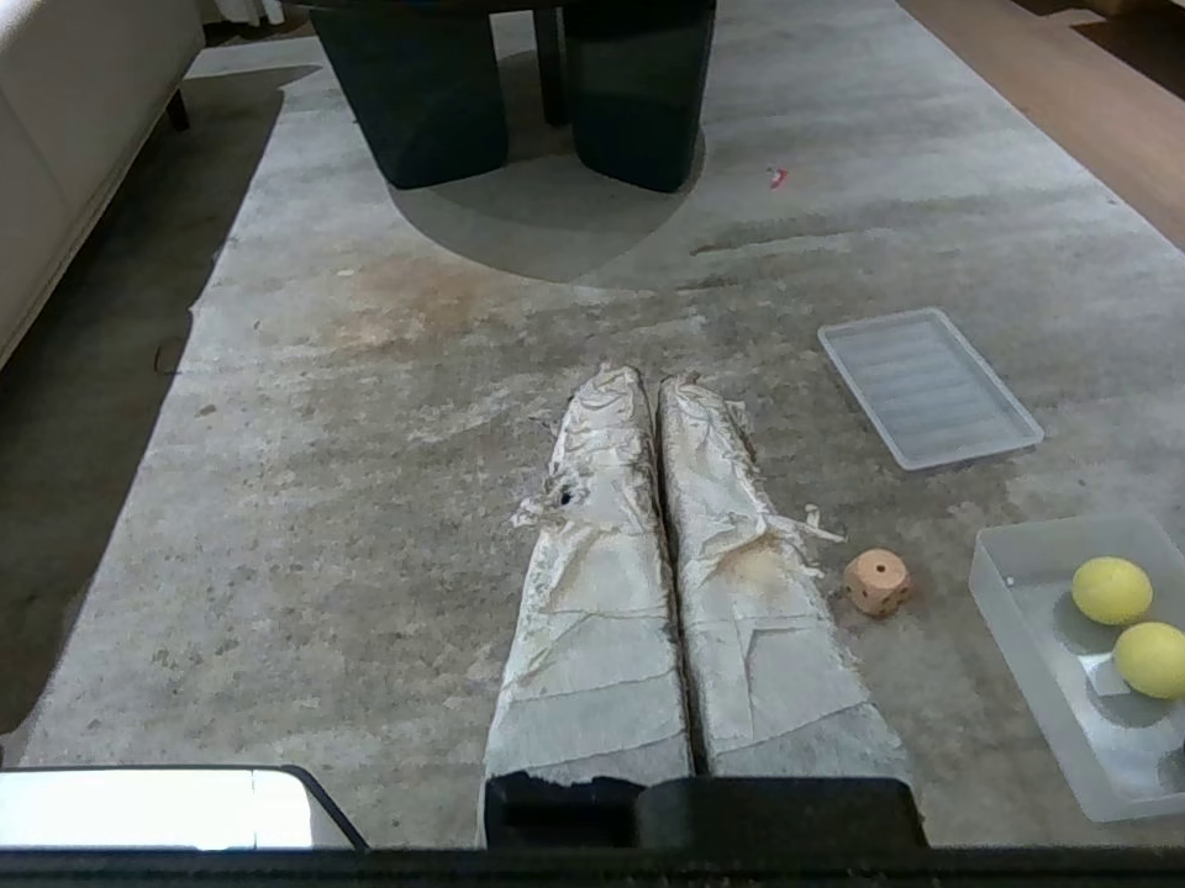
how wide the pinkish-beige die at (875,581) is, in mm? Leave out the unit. 66
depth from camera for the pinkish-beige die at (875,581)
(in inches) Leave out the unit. 31
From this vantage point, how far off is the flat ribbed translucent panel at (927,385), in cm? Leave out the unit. 104
